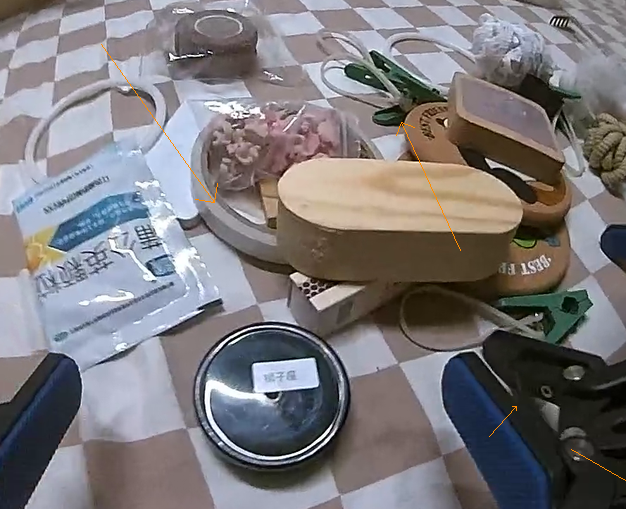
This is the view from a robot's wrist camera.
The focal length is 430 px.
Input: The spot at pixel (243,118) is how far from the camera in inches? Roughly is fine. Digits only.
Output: 7
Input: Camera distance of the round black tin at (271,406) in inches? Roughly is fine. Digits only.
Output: 5
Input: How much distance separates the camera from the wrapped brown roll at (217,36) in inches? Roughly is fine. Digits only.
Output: 9
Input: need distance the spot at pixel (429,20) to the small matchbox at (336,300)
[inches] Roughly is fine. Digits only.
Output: 12
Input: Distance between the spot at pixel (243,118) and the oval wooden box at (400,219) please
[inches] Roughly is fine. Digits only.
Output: 3
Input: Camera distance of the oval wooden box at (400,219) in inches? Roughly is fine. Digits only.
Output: 5
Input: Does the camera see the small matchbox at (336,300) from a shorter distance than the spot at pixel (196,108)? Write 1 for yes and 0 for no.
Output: 1
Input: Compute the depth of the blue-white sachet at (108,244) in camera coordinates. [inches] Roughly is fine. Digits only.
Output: 6
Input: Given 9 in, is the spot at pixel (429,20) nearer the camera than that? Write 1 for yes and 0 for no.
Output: 0
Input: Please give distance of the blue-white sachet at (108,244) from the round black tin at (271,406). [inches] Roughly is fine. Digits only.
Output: 4
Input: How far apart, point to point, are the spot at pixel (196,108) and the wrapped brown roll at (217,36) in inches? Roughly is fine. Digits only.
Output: 2
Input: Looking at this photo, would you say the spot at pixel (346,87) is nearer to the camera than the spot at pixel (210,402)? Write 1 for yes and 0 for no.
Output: 0
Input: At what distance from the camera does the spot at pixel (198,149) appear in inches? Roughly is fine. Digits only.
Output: 7
